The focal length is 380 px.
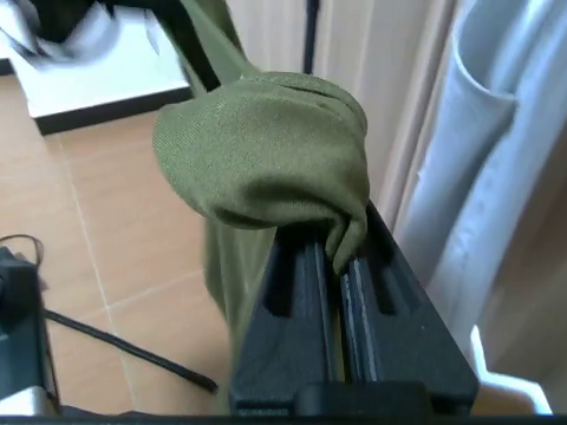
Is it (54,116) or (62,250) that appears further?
(54,116)

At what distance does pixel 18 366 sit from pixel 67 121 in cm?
157.2

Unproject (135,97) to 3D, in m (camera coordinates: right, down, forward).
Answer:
(-0.710, -0.554, 1.863)

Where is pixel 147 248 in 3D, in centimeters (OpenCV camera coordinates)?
(-43.1, 11.5, 123.0)

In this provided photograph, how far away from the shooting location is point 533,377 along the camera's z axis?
0.870 m

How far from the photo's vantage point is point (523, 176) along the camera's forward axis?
0.273 m

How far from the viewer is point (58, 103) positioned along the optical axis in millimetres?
1734

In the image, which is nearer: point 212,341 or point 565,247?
point 565,247

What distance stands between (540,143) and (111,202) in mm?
1381

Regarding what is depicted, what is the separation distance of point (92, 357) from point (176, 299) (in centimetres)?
24.4

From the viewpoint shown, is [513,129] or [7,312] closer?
[513,129]

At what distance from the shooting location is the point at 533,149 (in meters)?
0.261

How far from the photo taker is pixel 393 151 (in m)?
0.916

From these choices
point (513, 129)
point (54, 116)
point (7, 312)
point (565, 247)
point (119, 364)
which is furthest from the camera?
point (54, 116)

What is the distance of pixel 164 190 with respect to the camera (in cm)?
143.4

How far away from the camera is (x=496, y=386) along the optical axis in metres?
0.892

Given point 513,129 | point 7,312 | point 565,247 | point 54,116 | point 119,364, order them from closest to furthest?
point 513,129 < point 7,312 < point 565,247 < point 119,364 < point 54,116

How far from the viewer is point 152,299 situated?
1091 millimetres

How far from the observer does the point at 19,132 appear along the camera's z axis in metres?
1.750

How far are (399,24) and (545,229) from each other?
1.602 ft

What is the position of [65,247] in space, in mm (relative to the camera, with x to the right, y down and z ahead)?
(-695, 112, 1242)

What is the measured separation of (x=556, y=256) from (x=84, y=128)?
6.031 ft

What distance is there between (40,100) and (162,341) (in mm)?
1321
